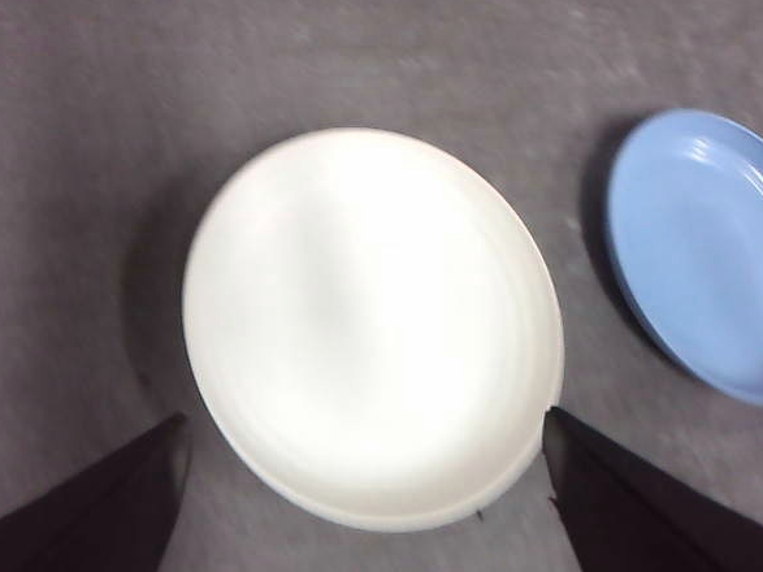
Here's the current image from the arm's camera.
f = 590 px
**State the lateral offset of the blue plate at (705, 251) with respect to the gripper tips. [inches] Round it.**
For the blue plate at (705, 251): 9 inches to the right.

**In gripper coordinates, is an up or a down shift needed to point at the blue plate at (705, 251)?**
In the end effector's frame, pointing straight at the blue plate at (705, 251) requires the gripper to move down.

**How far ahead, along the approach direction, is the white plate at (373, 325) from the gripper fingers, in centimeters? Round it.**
Looks like 19 centimeters.

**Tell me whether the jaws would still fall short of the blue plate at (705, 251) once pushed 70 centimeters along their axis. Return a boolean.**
False

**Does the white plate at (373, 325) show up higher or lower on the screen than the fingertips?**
The white plate at (373, 325) is higher in the photo.

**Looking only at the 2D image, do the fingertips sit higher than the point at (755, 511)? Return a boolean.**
True.

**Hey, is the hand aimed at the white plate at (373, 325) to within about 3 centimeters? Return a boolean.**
False

